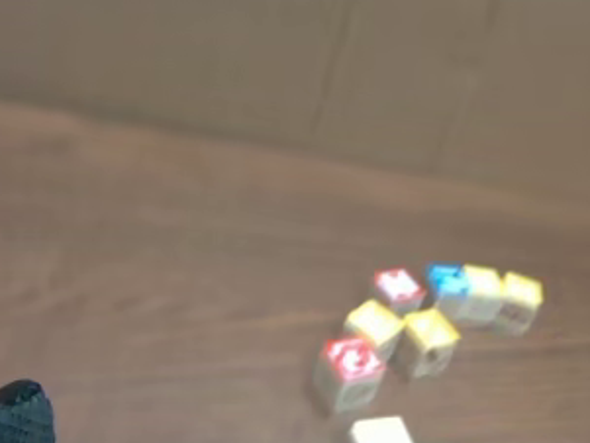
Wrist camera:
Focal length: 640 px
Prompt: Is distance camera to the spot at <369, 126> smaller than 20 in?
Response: No

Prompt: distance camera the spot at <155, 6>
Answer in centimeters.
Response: 56.8 cm

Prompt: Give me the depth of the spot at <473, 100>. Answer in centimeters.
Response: 65.9 cm

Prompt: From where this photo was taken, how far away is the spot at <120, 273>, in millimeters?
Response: 442 mm

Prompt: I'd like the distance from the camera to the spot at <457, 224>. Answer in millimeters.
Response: 612 mm

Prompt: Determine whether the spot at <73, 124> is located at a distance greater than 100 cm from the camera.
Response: No

